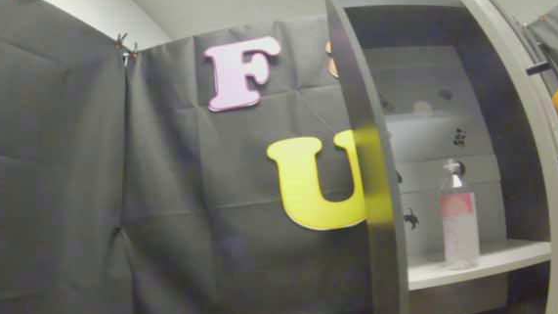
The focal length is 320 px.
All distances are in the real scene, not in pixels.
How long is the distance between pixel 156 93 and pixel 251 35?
1.574 ft

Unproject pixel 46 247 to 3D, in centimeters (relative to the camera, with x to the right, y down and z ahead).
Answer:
(-63.2, 26.0, 64.2)

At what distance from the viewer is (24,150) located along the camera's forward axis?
2.175ft

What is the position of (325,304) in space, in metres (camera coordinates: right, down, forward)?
(0.153, 0.489, 0.825)

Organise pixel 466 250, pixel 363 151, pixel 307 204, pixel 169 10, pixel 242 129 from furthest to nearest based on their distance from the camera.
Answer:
1. pixel 169 10
2. pixel 242 129
3. pixel 307 204
4. pixel 363 151
5. pixel 466 250

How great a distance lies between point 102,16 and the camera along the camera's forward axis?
1.620m

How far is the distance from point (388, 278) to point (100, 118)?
1.082 meters

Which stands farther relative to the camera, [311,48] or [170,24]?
[170,24]

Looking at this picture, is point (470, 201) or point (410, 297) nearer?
point (470, 201)

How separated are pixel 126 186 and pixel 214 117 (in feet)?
1.383

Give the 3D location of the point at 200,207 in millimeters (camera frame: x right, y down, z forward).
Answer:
(-256, 187, 986)

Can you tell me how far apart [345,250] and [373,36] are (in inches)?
27.24

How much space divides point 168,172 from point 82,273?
48.1cm

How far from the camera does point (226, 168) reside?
100.9 centimetres

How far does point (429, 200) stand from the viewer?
0.734m

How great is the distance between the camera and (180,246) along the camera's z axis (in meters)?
0.947

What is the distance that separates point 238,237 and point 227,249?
6.0 cm

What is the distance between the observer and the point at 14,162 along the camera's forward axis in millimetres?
616

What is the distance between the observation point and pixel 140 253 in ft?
3.092

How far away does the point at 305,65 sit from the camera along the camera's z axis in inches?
44.95

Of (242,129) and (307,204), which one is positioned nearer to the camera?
(307,204)

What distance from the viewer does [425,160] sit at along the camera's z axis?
0.763 m

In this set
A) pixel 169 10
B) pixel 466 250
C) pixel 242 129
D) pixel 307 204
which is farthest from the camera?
pixel 169 10
